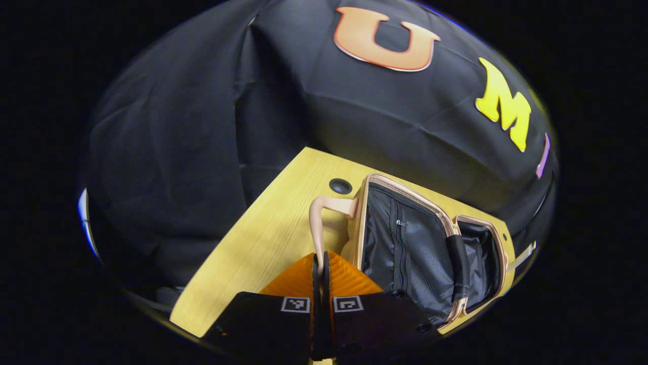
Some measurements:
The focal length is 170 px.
Could you check which is nearer to the camera, the point at (354, 175) or the point at (291, 176)?
Answer: the point at (291, 176)
Give the depth of the point at (423, 119) relative to the camera. Report lengths in cm.
Answer: 34.7 centimetres
Any idea how far the point at (291, 176) is from the point at (423, 119)? Report lengths in cm.
Answer: 39.4 centimetres
